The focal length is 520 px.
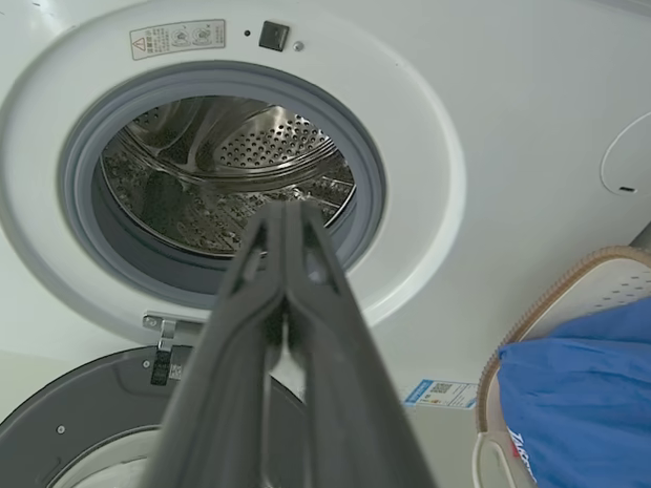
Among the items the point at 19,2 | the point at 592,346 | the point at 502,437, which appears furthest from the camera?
the point at 502,437

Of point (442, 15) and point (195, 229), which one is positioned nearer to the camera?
point (442, 15)

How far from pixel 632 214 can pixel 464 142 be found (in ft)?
0.751

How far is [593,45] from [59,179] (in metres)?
0.500

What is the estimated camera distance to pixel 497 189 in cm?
53.2

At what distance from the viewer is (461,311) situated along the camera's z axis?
0.671 metres

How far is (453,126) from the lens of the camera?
473 mm

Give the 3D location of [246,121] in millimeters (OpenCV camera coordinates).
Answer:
(-140, -215, 883)

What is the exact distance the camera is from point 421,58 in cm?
42.1

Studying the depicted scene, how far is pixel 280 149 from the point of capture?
0.929m

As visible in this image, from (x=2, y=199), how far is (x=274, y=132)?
0.498 metres

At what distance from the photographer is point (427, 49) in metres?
0.416

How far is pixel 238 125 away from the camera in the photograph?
34.86 inches

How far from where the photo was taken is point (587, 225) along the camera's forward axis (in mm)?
585

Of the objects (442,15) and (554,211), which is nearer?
(442,15)

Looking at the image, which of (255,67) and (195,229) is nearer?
(255,67)

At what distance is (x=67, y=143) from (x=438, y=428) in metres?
0.819

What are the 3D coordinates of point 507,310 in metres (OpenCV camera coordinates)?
(0.222, 0.079, 0.677)

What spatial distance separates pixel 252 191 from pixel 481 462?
1.921 ft

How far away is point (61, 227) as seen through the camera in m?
0.535

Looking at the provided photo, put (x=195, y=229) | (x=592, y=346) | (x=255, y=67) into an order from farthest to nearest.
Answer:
(x=195, y=229) → (x=592, y=346) → (x=255, y=67)

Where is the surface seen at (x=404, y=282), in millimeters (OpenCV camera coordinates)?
(92, 45, 641)

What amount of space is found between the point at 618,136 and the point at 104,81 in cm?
47.3
